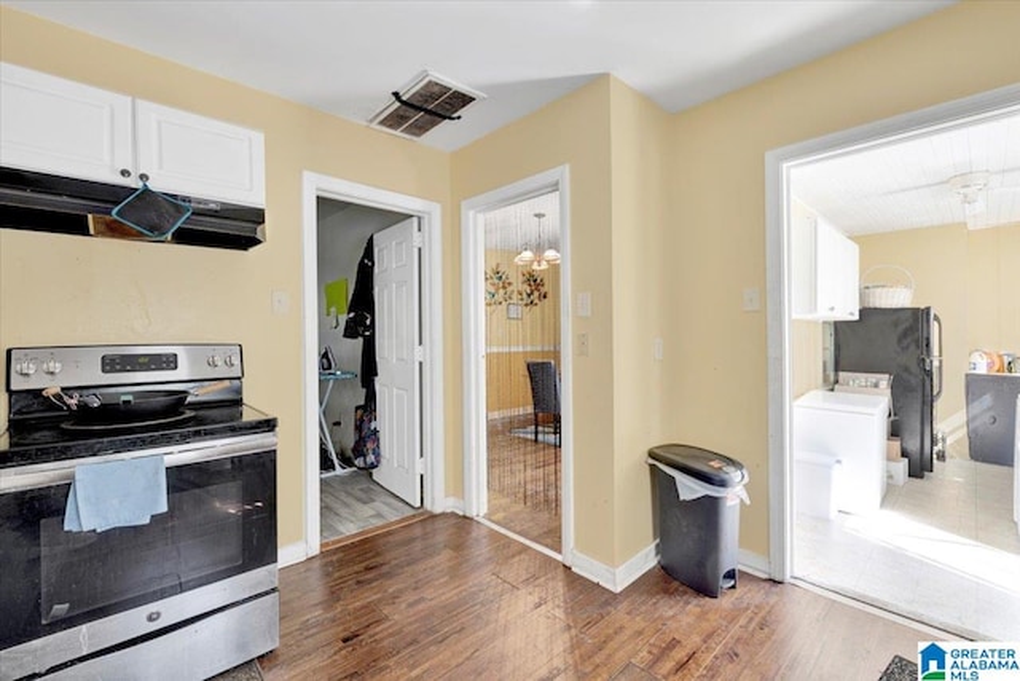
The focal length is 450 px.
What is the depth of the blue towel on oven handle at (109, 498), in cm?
140.0
